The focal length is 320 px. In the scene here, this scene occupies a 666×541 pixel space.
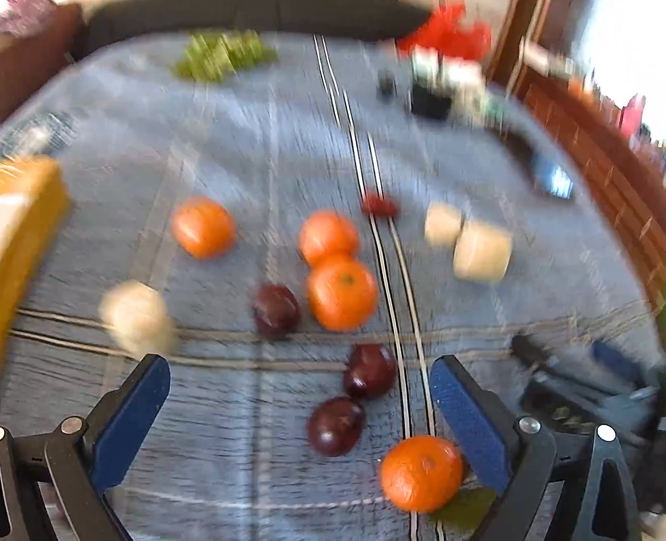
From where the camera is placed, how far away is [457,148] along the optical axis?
1.065ft

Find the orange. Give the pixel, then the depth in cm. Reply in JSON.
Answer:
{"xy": [421, 473], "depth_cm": 10.7}

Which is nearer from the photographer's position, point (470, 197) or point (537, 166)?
point (470, 197)

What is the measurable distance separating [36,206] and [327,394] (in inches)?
8.78

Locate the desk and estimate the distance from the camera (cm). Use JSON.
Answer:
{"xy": [251, 151], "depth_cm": 25.6}

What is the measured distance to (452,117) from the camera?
0.39 meters

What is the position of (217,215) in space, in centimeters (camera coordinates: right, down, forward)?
(-6.8, -3.3, 17.6)

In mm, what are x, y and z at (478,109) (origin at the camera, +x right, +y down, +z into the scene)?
(226, -240, 396)

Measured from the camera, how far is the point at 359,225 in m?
0.23

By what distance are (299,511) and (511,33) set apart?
1.78m

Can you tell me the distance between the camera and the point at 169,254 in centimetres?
18.2

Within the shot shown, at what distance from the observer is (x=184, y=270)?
0.18 meters

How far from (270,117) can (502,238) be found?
0.24 m

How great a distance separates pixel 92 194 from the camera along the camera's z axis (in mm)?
198

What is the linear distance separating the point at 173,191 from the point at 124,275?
0.08 metres

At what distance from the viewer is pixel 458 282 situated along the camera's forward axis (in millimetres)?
213

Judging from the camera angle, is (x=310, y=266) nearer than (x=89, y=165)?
Yes

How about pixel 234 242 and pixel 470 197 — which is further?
pixel 470 197

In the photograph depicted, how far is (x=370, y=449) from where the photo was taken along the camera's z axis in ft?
0.45
